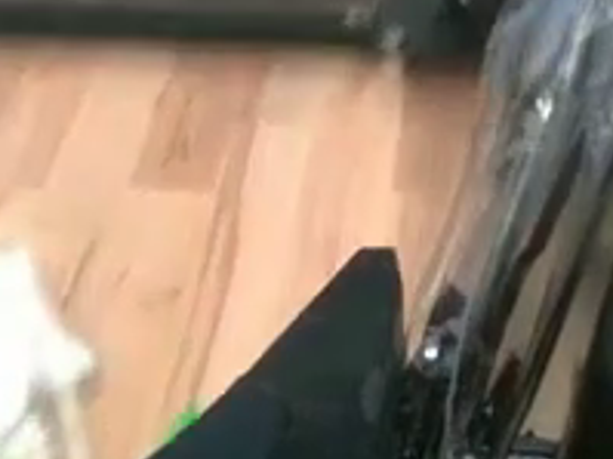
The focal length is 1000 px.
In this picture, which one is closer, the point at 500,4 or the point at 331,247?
the point at 331,247

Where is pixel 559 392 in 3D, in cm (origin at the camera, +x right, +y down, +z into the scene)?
(1.9, 1.2, 7.7)

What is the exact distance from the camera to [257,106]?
0.54 meters

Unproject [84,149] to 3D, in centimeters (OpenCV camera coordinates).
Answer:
(-11.5, -4.3, 53.1)

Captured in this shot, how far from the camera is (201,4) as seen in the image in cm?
58.4

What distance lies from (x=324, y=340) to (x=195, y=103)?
47.5 cm

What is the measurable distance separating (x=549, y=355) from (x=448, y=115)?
1.489 feet

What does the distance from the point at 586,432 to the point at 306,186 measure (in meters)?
0.42

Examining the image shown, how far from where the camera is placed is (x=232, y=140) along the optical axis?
0.53 meters

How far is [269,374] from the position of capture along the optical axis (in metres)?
0.08

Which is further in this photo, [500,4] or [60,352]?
[500,4]

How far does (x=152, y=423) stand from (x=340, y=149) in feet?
0.56

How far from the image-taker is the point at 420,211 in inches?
18.92

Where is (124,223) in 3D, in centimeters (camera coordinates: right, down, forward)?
(-8.7, -0.4, 49.6)

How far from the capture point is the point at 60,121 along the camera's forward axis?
54.7 cm

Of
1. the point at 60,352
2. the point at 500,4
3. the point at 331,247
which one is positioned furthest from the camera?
the point at 500,4

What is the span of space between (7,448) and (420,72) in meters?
0.28

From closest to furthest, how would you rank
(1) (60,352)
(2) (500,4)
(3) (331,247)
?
(1) (60,352)
(3) (331,247)
(2) (500,4)

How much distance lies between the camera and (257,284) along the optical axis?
46.4 cm

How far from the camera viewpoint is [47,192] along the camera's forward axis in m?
0.51

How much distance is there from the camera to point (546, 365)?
0.251 ft

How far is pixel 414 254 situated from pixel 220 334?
0.10 m
